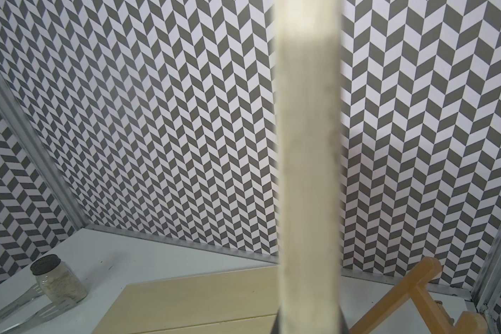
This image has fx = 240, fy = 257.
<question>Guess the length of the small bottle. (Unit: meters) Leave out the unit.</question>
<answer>0.111</answer>
